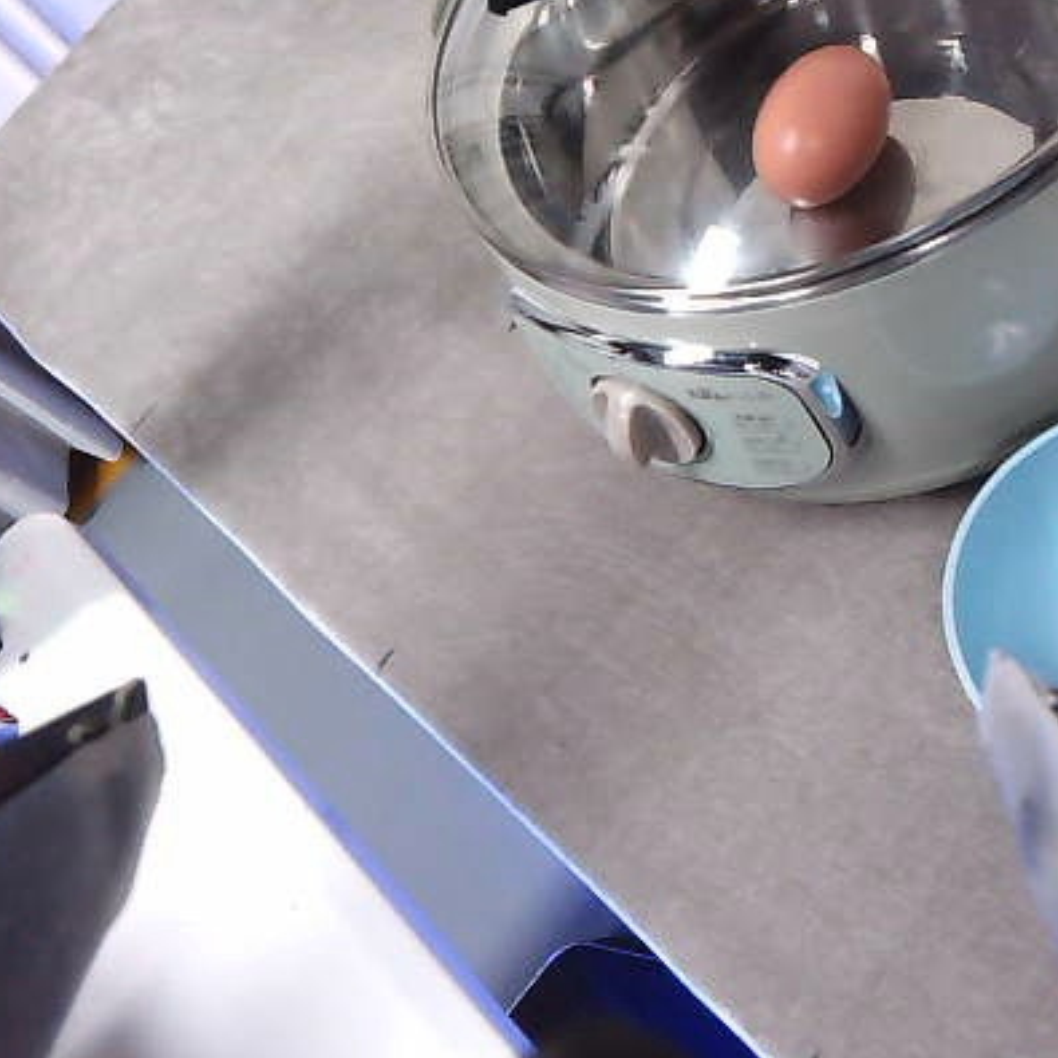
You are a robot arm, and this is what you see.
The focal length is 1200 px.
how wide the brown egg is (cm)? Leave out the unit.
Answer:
5.3
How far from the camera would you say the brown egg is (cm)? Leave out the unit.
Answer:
39.8
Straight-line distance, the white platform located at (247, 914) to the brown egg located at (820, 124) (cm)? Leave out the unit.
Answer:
35.1
